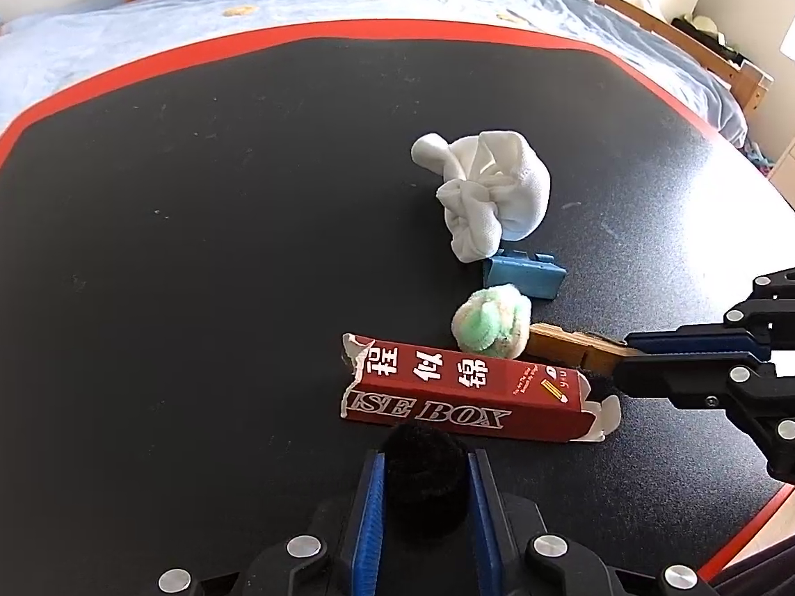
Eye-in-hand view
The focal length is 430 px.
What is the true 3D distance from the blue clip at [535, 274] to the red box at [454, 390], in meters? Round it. The blue clip at [535, 274] and the red box at [454, 390] are 0.07 meters apart.
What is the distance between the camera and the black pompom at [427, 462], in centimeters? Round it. In this image, the depth of the black pompom at [427, 462] is roughly 11 centimeters.
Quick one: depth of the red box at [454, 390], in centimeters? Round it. From the viewpoint of this photo, the red box at [454, 390] is 13 centimeters away.
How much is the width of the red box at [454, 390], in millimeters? A grasp on the red box at [454, 390] requires a jaw opening of about 25 millimeters.
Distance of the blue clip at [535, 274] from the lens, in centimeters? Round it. From where the picture was taken, the blue clip at [535, 274] is about 16 centimeters away.
